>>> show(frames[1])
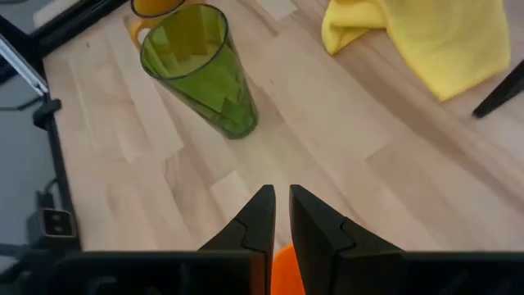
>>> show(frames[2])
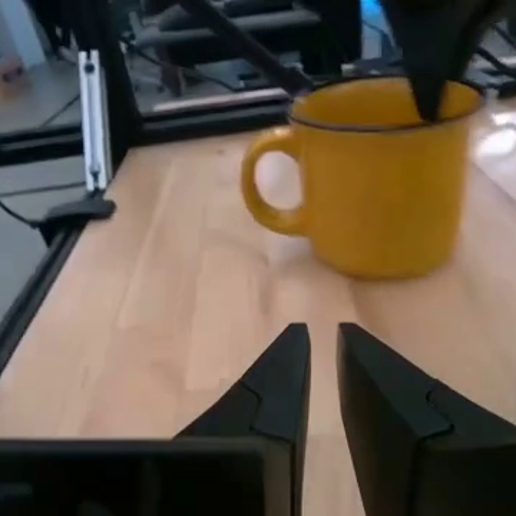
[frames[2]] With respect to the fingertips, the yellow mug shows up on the right side of the frame.
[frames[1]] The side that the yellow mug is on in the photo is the left.
